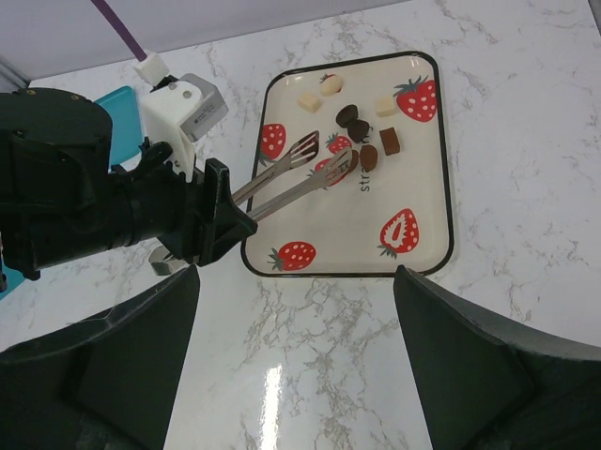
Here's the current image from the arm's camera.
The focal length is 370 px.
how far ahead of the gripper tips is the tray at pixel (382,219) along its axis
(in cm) 22.7 cm
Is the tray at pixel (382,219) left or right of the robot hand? right
